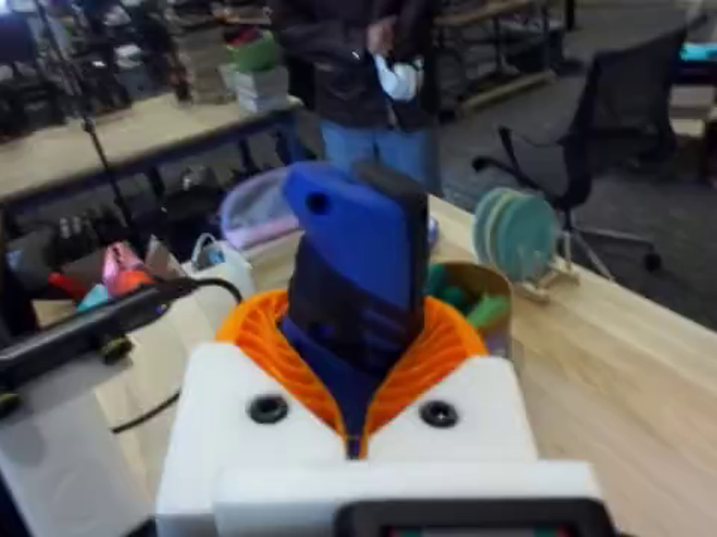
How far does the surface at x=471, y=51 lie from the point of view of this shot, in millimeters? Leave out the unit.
4978

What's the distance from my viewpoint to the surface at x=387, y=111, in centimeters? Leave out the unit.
165.3

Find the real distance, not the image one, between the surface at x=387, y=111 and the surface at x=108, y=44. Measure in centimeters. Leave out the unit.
301.1

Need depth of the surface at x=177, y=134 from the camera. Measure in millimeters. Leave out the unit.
2364

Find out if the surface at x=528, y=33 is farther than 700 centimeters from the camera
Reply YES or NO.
NO

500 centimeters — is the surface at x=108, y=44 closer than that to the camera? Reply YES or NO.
YES

